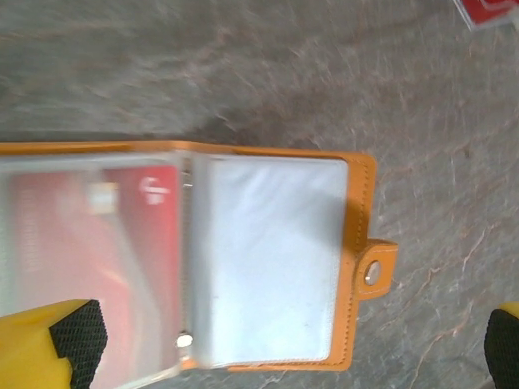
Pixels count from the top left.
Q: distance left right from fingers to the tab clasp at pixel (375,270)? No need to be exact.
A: right by 3 cm
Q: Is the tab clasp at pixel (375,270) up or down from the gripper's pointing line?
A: down
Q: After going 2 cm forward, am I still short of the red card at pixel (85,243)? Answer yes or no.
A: yes
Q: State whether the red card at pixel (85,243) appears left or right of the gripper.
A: left
